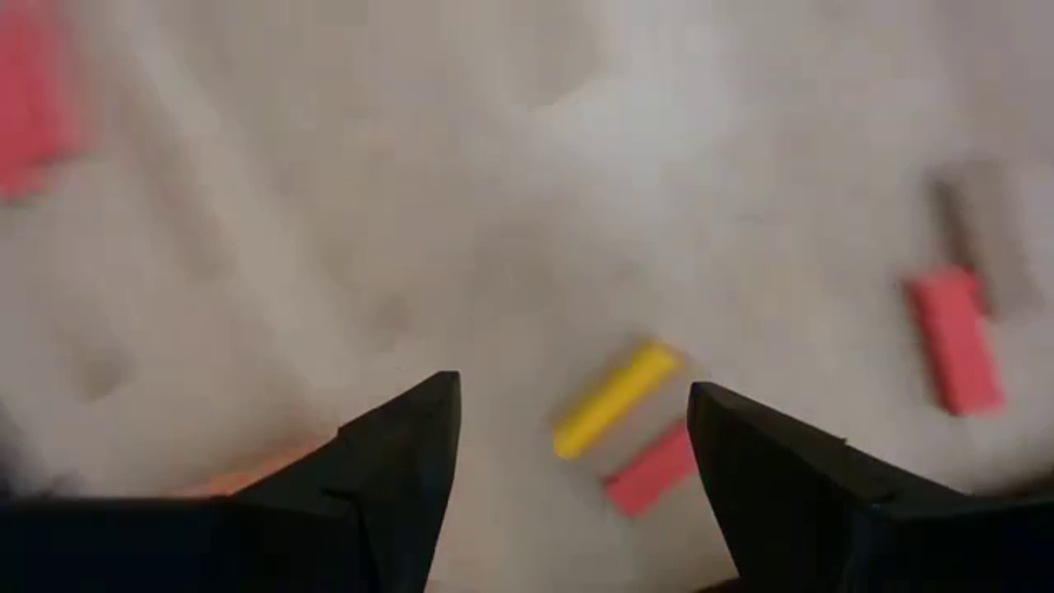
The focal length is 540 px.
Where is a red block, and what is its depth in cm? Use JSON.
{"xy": [942, 290], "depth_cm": 26.0}
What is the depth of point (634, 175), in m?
0.270
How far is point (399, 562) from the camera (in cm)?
6.7
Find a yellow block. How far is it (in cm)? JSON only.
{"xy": [634, 379], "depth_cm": 26.5}
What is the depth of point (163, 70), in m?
0.275
